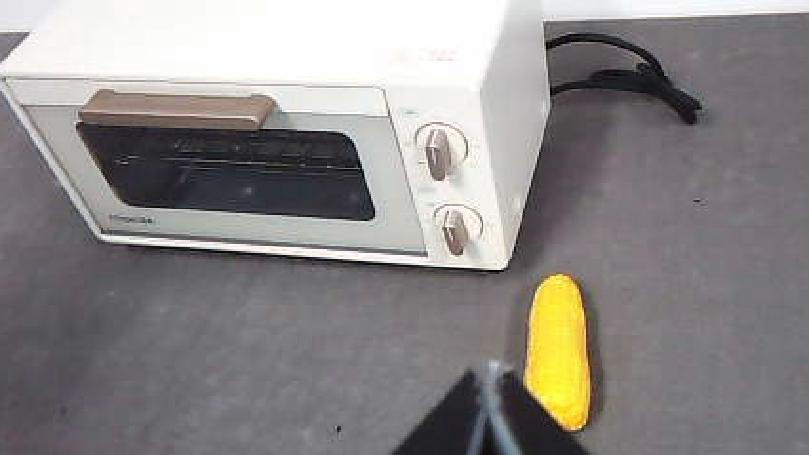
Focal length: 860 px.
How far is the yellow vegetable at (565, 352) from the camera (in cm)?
59.8
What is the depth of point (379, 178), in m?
0.611
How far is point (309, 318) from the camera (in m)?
0.681
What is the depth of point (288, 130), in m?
0.596
